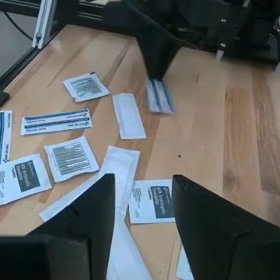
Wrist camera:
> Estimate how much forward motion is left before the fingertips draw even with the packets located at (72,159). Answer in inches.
6.8
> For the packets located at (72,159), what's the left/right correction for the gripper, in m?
left 0.067
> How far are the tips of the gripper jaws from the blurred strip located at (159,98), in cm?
28.4
